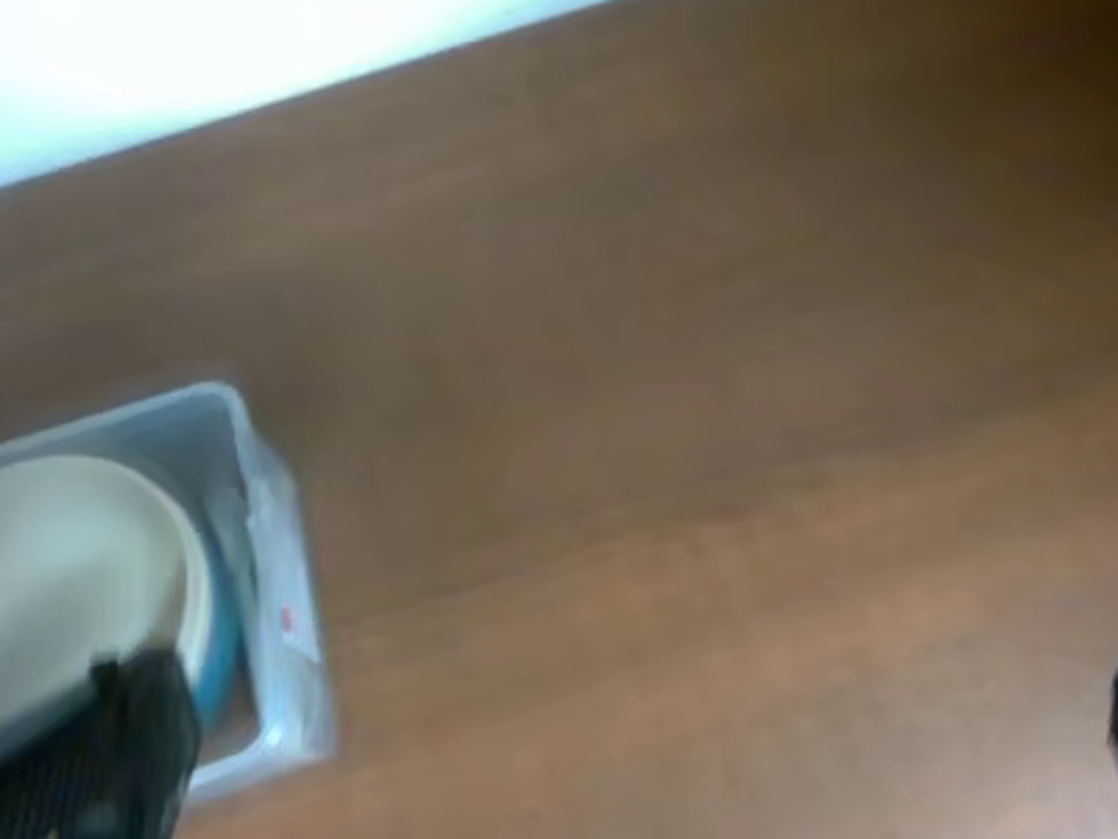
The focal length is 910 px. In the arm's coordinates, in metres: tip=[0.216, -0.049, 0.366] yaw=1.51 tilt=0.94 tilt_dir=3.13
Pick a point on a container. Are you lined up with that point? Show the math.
Container: pixel (177, 433)
Spot straight below the gripper: (691, 831)
Error right in the image ≈ -0.255 m
Error up in the image ≈ 0.177 m
Image right, in the arm's axes = (cos(yaw), sin(yaw)) = (cos(1.51), sin(1.51)) = (0.061, 0.998)
Image up, in the arm's axes = (-sin(yaw), cos(yaw)) = (-0.998, 0.061)
Move = error right × image right + error up × image up = -0.255 × (0.061, 0.998) + 0.177 × (-0.998, 0.061) = (-0.192, -0.244) m
New position = tip + move = (0.216, -0.049) + (-0.192, -0.244) = (0.024, -0.293) m
Length of the move = √((-0.192)² + (-0.244)²) = 0.310 m
Lined up (within 0.02 m)? 0.310 ≥ 0.02, so no
